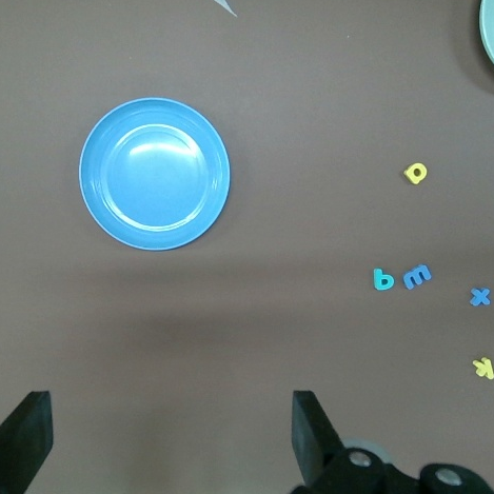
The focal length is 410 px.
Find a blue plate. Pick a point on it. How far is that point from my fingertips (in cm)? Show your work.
Where the fingertips would meet: at (173, 400), depth ≈ 16.4 cm
Blue plate: at (155, 161), depth ≈ 55.0 cm
Forward = object depth - fingertip depth = 55.0 - 16.4 = 38.6 cm
Right of the fingertips ≈ -4.9 cm
Down from the fingertips ≈ -17.6 cm
Total distance = sqrt(forward^2 + right^2 + down^2) = sqrt(38.6^2 + (-4.9)^2 + (-17.6)^2) = 42.7 cm
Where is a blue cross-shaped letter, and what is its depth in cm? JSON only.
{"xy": [480, 294], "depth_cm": 58.5}
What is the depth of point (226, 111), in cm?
54.5
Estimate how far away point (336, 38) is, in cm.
53.0
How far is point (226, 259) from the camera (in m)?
0.577
